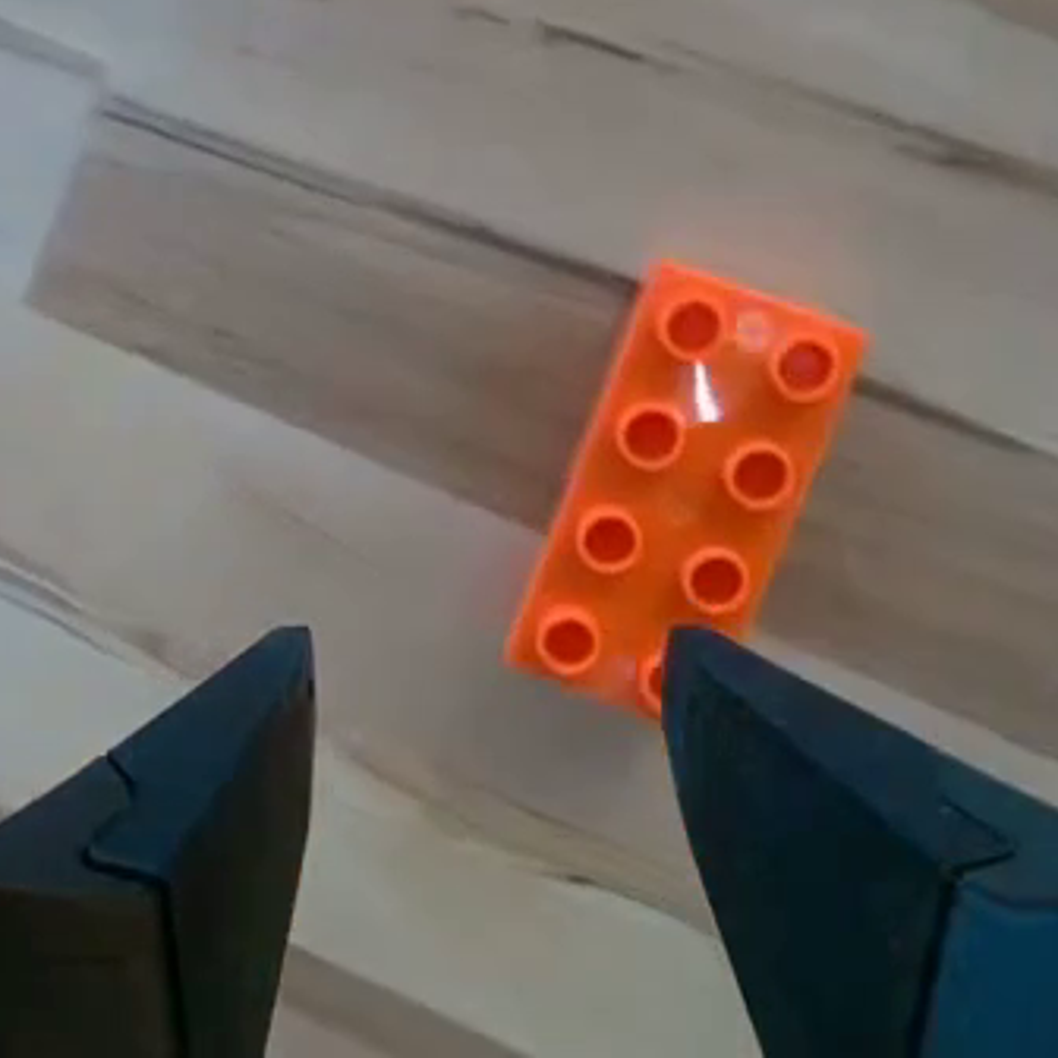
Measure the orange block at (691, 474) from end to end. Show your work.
Physical size ~ 6.2 cm
Opposite edges: (606, 701), (760, 295)
Size in the image = sqrt((760 - 606)**2 + (701 - 295)**2) = 434 px
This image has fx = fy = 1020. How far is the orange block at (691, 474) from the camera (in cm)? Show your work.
Distance from the camera = focal length * physical size / size in the image = 1020 * 6.2 / 434 = 14.6 cm
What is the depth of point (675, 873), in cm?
17.6
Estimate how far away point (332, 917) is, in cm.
18.5
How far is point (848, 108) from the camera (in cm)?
15.6
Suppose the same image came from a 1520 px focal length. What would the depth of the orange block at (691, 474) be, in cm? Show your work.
Distance from the camera = focal length * physical size / size in the image = 1520 * 6.2 / 434 = 21.7 cm
